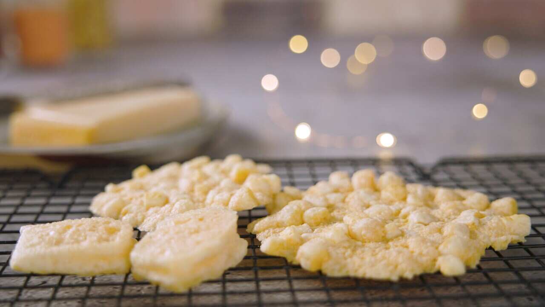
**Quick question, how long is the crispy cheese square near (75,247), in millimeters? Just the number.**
43

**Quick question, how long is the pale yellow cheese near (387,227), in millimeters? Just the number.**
105

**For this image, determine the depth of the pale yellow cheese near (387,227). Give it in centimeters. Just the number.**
31.5

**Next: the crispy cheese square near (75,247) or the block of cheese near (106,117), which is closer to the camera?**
crispy cheese square

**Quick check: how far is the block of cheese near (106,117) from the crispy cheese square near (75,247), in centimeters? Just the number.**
18.0

